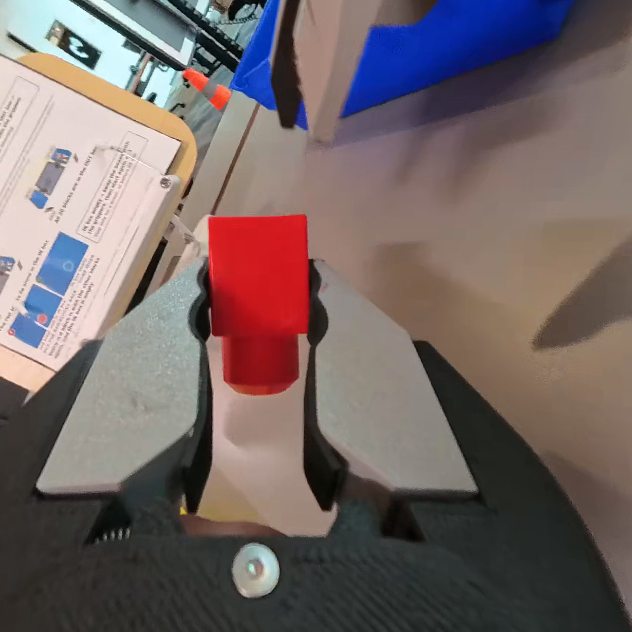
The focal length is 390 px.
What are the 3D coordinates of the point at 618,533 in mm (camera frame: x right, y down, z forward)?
(107, 78, 166)

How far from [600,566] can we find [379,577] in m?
0.032

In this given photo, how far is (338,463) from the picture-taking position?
0.071 m

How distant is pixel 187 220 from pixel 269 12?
0.355 metres

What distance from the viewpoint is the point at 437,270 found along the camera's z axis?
0.261m

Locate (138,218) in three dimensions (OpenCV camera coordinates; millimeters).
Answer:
(-193, -105, 392)

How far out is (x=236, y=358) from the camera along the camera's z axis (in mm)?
125

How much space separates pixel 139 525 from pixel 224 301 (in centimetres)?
7.3

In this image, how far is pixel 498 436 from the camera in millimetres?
78

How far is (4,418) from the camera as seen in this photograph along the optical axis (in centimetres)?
71.0

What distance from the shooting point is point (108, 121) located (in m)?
0.392

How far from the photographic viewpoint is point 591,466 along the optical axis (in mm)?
177

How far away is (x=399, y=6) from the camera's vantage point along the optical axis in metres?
0.151

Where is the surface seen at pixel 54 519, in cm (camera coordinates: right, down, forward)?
(-4.0, 3.0, 5.5)

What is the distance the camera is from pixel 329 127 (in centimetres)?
10.8
